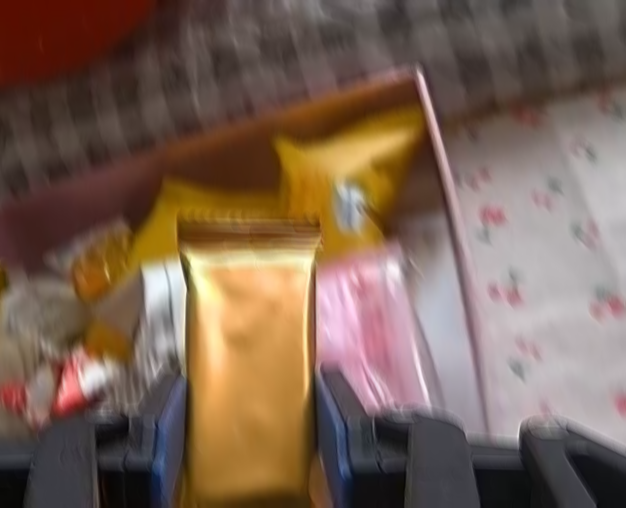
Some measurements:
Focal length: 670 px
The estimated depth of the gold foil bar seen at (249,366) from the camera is 0.141 meters.
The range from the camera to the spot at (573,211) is 0.283 meters.
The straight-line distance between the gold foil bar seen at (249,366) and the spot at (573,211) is 0.197 meters.
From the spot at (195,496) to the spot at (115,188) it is 0.255 meters.
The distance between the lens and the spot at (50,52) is 0.323 meters.
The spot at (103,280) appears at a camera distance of 0.306 meters.
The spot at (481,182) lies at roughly 0.312 meters from the camera.
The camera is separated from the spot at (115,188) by 0.350 meters.
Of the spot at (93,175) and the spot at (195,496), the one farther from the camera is the spot at (93,175).
